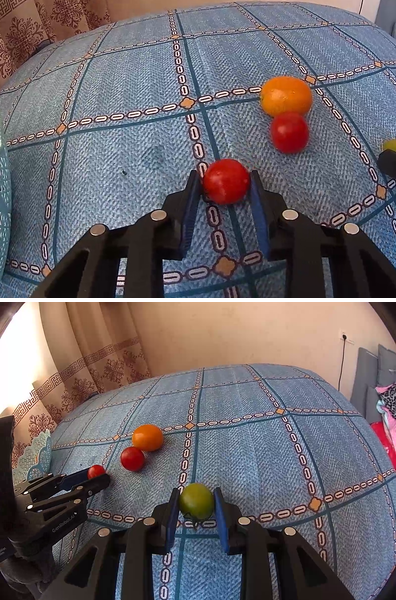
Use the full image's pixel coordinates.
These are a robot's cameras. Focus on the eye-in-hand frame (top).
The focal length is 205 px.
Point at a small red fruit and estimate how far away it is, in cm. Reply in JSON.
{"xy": [226, 181], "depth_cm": 11.0}
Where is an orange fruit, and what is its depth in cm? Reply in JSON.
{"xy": [286, 96], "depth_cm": 14.3}
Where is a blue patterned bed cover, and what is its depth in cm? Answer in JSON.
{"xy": [125, 157], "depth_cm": 13.8}
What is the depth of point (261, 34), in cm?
25.6
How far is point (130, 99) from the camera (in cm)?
17.5
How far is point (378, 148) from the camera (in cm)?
14.1
